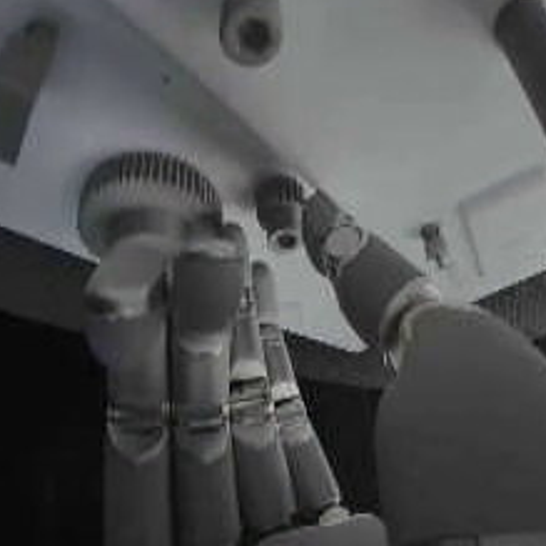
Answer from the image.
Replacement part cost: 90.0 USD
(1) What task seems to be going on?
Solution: Gripping or turning a ridged knob
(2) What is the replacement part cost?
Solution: 90.0 USD
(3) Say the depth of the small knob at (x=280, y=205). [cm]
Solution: From where the picture was taken, the small knob at (x=280, y=205) is about 13.1 cm away.
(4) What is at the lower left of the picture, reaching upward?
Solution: It is a set of jointed robot fingers.
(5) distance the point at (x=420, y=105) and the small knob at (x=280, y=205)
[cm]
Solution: Straight-line distance, the point at (x=420, y=105) to the small knob at (x=280, y=205): 5.9 cm.
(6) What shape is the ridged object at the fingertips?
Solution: Round
